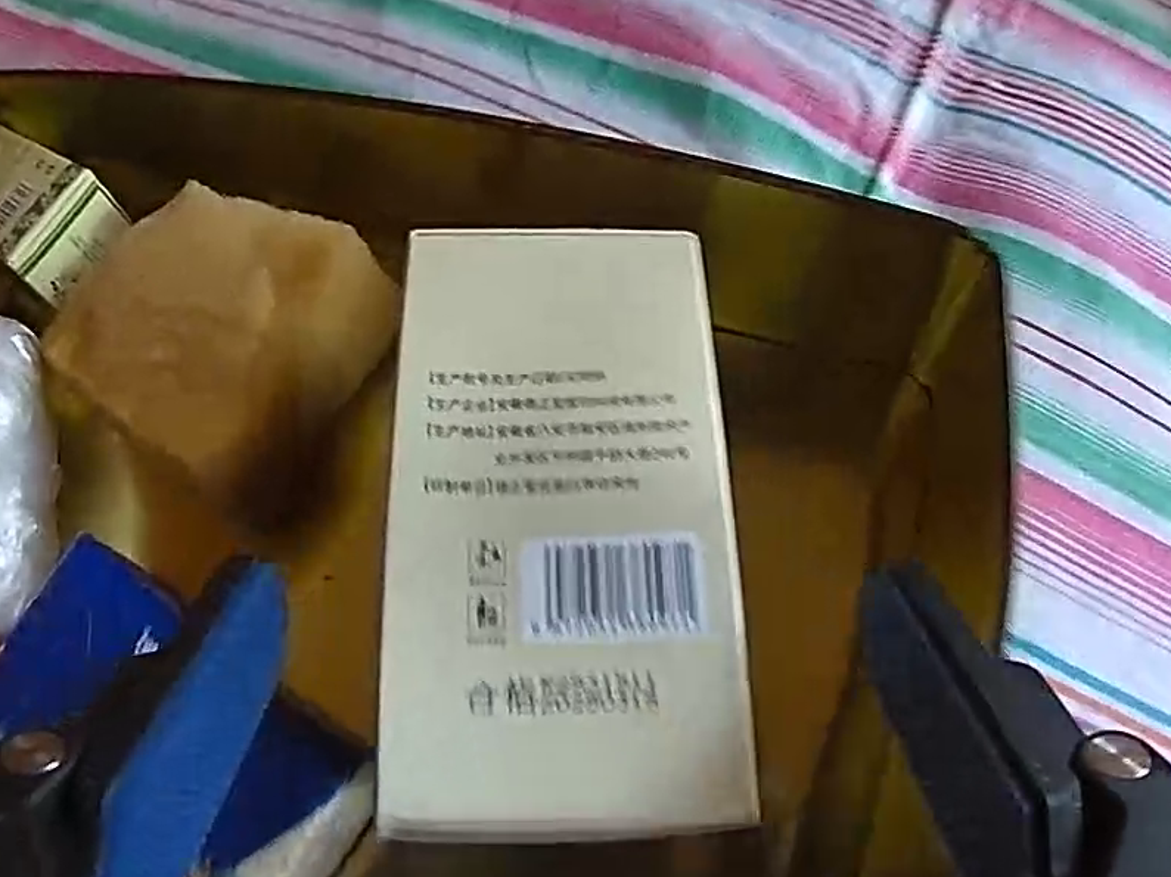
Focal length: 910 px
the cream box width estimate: 49 mm.
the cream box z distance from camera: 124 mm.
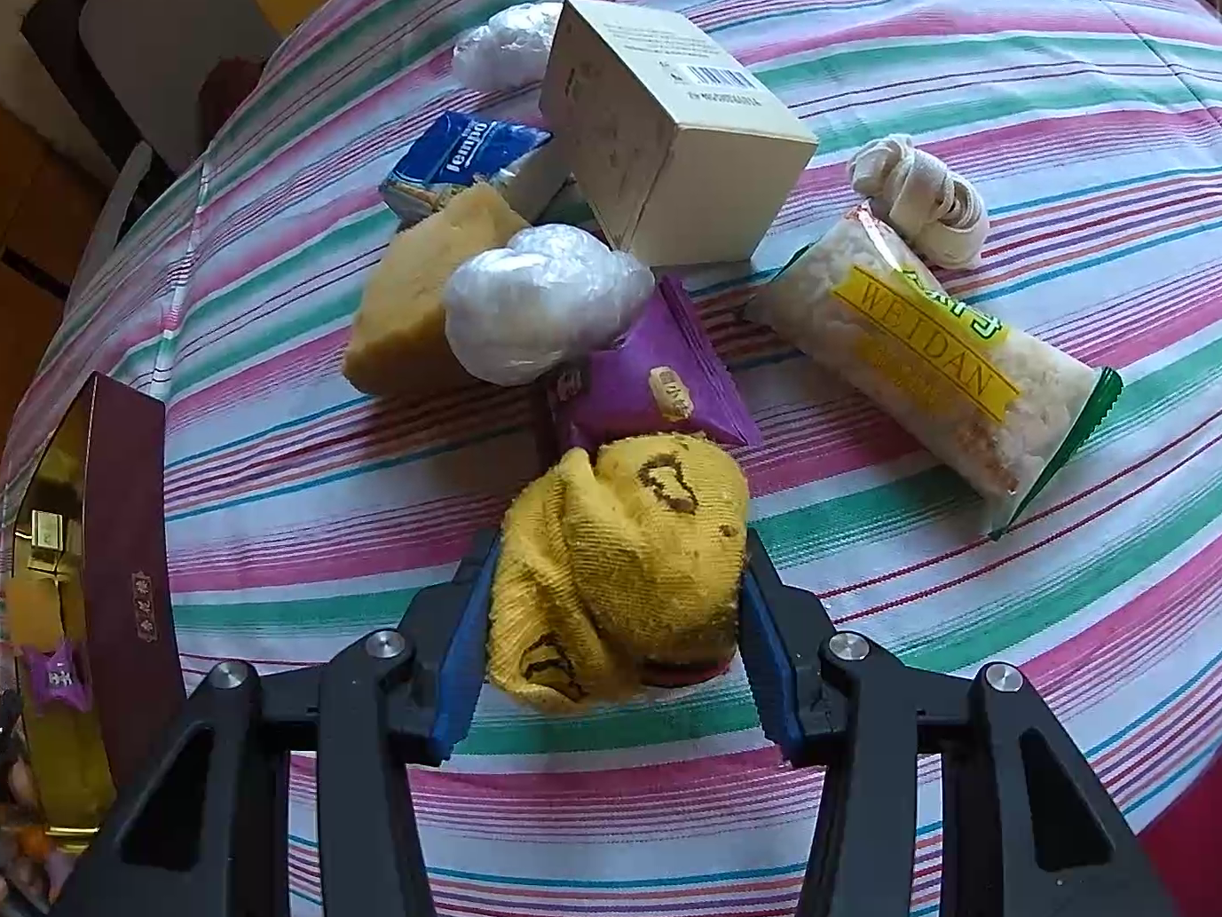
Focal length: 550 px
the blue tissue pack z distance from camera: 204 mm.
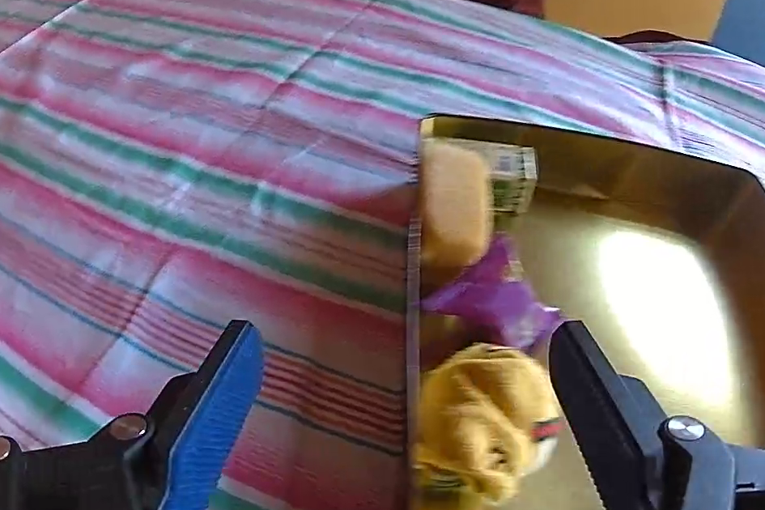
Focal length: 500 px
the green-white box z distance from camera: 297 mm.
